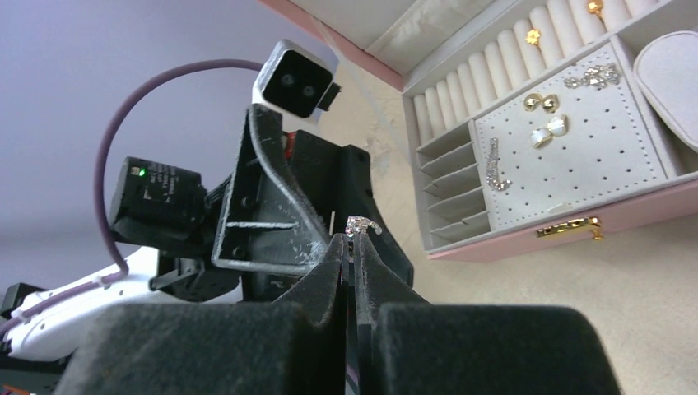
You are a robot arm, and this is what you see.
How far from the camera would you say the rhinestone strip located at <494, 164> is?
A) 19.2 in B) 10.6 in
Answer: B
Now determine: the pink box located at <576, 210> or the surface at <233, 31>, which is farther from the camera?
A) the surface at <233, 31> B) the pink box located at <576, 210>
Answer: A
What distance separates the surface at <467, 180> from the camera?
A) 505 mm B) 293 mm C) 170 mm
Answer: B
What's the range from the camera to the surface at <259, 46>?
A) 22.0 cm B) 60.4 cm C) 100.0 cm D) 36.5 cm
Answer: B
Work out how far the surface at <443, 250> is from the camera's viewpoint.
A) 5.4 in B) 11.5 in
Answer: B
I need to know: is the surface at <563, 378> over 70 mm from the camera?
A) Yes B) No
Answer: B
